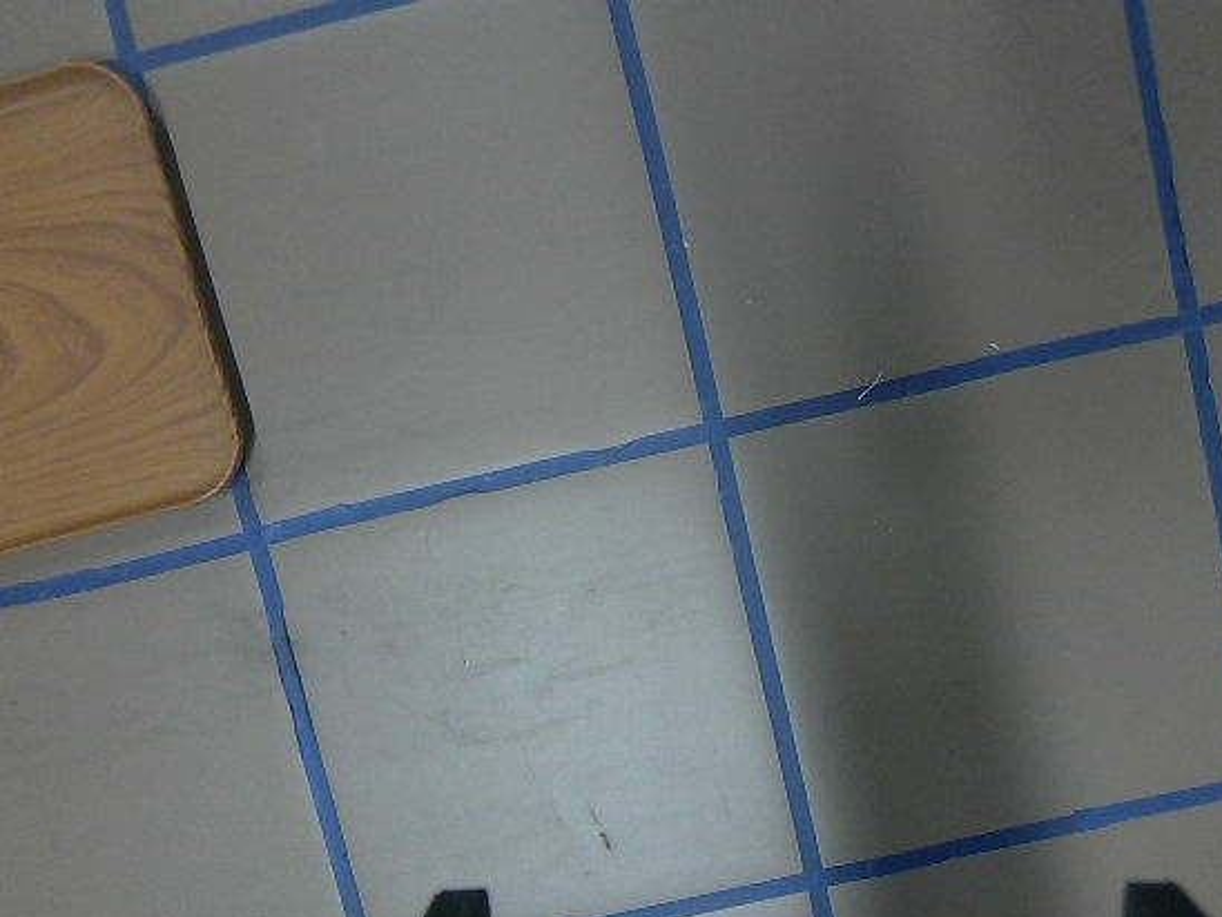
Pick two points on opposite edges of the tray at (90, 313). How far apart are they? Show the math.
Physical size ≈ 21.6 cm
Opposite edges: (127, 76), (127, 518)
Apparent size = 518 − 76 = 442 px
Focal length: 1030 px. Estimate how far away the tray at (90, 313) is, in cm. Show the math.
Depth = focal length × physical size ÷ apparent size = 1030 × 21.6 ÷ 442 = 50.3 cm
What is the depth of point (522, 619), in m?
0.53
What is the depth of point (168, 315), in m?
0.51
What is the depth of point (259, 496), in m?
0.52
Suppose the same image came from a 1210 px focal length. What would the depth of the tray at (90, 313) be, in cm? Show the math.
Depth = focal length × physical size ÷ apparent size = 1210 × 21.6 ÷ 442 = 59.1 cm
